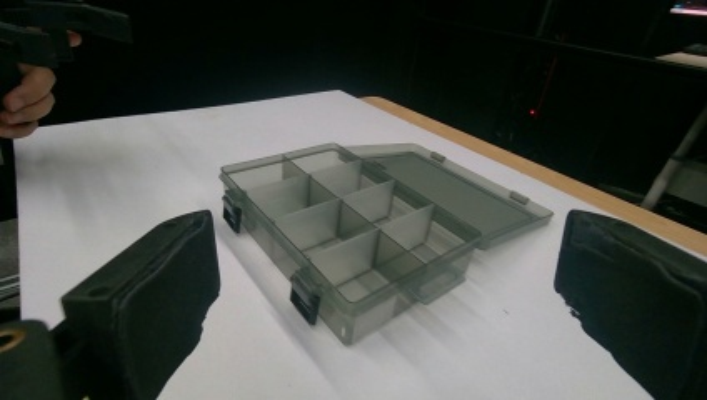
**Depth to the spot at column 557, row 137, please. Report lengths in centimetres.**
175.4

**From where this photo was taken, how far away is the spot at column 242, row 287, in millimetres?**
263

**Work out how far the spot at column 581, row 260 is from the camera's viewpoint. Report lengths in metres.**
0.077

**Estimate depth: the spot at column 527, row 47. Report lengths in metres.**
1.119

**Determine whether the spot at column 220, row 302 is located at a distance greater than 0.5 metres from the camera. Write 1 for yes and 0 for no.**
0

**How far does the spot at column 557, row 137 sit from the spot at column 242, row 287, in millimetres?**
1875

